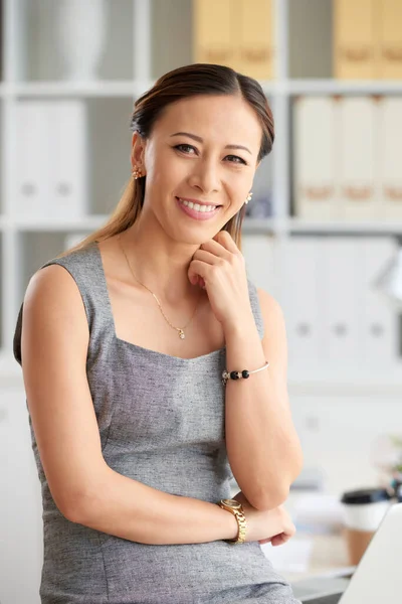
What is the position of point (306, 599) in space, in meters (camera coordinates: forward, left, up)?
(2.29, -0.16, -0.45)

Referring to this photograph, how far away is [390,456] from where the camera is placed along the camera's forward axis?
3518 millimetres

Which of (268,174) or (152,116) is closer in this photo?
(152,116)

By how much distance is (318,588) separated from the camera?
93.4 inches

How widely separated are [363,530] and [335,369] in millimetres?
2928

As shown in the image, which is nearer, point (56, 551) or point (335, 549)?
point (56, 551)

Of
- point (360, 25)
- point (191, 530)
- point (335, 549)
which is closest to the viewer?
point (191, 530)

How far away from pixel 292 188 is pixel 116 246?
140 inches

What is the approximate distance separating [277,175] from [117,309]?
3.47m

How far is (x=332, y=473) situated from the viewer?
151 inches

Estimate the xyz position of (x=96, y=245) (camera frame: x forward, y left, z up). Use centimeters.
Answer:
(230, 16, 9)

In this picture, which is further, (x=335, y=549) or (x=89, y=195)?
(x=89, y=195)

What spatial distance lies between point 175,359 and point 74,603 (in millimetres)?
405

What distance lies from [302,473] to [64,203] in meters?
2.29

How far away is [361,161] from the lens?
549cm

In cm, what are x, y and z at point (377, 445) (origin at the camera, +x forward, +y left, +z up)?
(363, -43, -35)

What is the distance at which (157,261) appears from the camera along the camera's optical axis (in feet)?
7.68

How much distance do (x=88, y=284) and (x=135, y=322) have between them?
112 mm

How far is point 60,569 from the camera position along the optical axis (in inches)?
78.6

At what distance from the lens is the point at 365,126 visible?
17.9ft

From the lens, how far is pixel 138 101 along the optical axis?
2.35 metres

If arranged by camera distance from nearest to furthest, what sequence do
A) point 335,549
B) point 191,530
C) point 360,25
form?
1. point 191,530
2. point 335,549
3. point 360,25

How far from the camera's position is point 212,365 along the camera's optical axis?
225 cm
